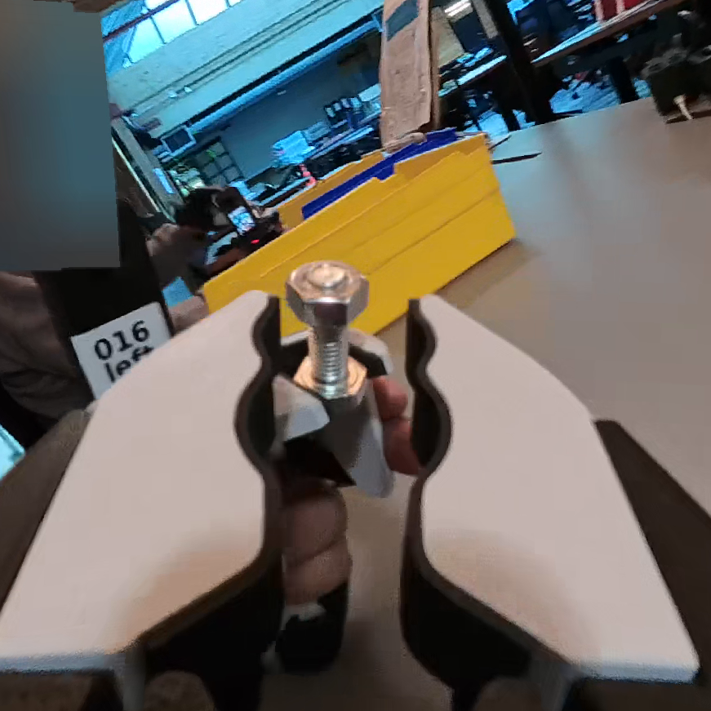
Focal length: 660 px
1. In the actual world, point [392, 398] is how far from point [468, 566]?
approx. 6 inches
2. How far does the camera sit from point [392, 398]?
approx. 8 inches
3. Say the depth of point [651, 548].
approx. 3 inches
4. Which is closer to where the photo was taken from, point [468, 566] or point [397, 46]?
point [468, 566]
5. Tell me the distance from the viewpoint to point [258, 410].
approx. 4 inches
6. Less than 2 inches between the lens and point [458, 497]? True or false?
false
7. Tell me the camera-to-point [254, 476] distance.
approx. 3 inches
